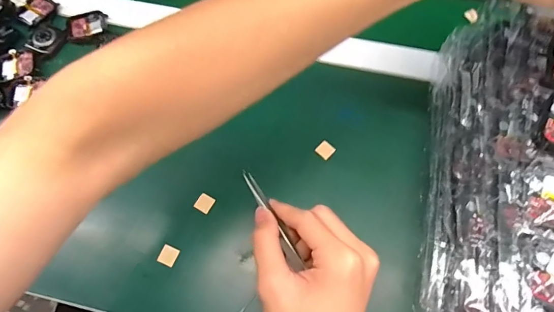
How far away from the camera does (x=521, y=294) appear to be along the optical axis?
24.7 cm

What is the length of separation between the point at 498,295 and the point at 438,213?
8.4 centimetres

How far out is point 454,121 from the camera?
0.35m

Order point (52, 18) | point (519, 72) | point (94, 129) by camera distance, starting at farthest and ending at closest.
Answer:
point (52, 18), point (519, 72), point (94, 129)

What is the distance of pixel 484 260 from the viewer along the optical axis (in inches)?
10.73

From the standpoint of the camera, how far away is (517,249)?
0.850ft

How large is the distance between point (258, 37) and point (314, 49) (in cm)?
4.0

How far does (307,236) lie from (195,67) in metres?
0.14

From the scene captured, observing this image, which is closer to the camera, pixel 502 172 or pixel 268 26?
pixel 268 26

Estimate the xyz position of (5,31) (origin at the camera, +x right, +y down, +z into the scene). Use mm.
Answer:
(-311, -143, 443)

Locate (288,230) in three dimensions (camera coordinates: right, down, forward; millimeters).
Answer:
(10, 62, 318)

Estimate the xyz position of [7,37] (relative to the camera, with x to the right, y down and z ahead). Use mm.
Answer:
(-307, -134, 439)

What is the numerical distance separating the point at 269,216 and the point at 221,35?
15.8cm

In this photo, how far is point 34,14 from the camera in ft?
1.51

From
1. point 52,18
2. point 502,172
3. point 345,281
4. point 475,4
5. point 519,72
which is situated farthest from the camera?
point 52,18

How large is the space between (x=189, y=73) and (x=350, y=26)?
0.10m

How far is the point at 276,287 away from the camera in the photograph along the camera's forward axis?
27.3 cm

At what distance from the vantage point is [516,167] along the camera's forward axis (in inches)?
11.17

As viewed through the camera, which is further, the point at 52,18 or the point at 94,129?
the point at 52,18

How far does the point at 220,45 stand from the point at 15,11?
391mm

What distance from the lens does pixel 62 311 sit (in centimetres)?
50.8

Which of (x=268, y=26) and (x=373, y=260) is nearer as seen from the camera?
(x=268, y=26)

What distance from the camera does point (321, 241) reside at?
0.27 meters
